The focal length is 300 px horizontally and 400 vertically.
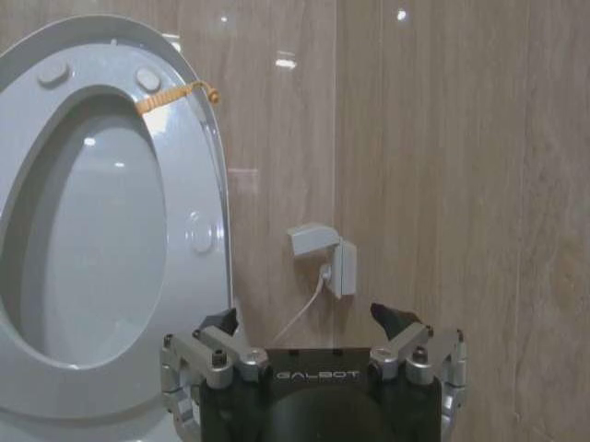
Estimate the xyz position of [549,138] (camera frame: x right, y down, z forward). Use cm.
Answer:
(24.4, -6.5, 28.9)

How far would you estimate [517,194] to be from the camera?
0.320 metres

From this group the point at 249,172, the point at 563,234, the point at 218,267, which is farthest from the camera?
the point at 249,172

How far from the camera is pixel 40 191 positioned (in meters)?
0.436

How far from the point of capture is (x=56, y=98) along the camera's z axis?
435 mm

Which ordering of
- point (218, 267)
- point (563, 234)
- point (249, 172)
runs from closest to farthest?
1. point (563, 234)
2. point (218, 267)
3. point (249, 172)

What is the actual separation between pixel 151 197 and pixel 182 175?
80 mm

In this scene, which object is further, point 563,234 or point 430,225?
point 430,225

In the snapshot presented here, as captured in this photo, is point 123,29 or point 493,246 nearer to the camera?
point 493,246

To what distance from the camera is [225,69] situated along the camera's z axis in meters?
0.765

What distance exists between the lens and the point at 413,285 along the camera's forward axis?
49.7 centimetres

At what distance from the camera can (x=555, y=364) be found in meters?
0.279

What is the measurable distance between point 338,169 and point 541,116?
54.1cm

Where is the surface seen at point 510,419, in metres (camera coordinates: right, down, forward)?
(0.229, 0.155, 0.322)

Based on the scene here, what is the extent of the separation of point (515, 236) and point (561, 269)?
52mm

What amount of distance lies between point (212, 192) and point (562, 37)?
41.5 cm

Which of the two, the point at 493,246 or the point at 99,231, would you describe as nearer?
the point at 493,246

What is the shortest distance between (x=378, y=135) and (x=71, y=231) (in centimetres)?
55.8

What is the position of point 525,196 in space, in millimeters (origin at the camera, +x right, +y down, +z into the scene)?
(237, -24, 311)

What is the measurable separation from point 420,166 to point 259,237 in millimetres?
423

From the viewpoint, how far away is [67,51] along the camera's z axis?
0.454 meters

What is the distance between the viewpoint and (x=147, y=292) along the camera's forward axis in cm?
45.7

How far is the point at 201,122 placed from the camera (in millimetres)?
466
